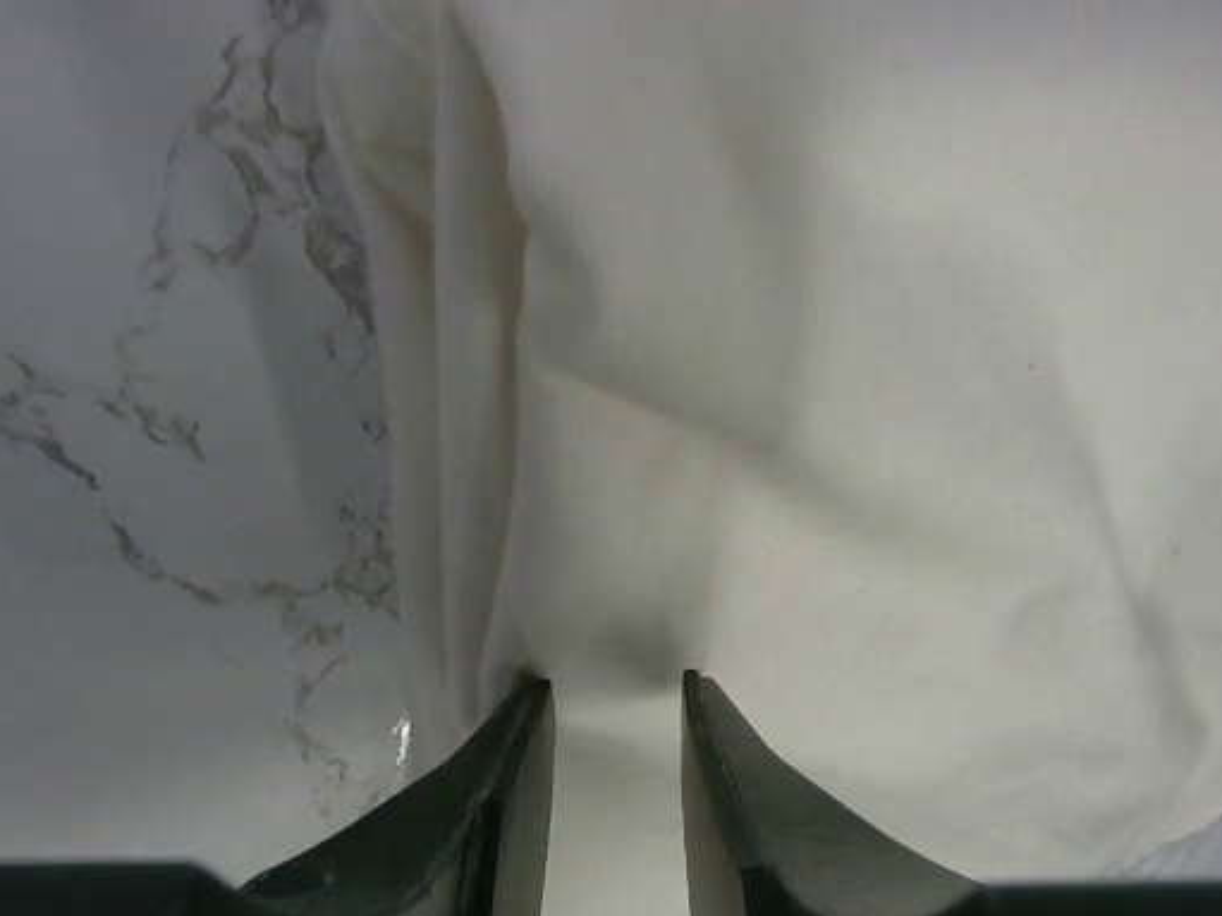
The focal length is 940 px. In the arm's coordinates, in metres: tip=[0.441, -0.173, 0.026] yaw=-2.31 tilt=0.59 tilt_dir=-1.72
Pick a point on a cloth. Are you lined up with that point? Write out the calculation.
Cloth: pixel (881, 364)
Going straight down, the gripper lands at: (606, 691)
Offset right in the picture ≈ 0.048 m
Offset up in the picture ≈ 0.045 m
Picture right, in the arm's axes = (cos(yaw), sin(yaw)) = (cos(-2.31), sin(-2.31)) = (-0.674, -0.739)
Picture up, in the arm's axes = (-sin(yaw), cos(yaw)) = (0.739, -0.674)
Move = offset right * picture right + offset up * picture up = 0.048 * (-0.674, -0.739) + 0.045 * (0.739, -0.674) = (0.001, -0.066) m
New position = tip + move = (0.441, -0.173) + (0.001, -0.066) = (0.442, -0.239) m
Length of the move = sqrt(0.001^2 + (-0.066)^2) = 0.066 m
Lined up (within 0.02 m)? 0.066 >= 0.02, so no
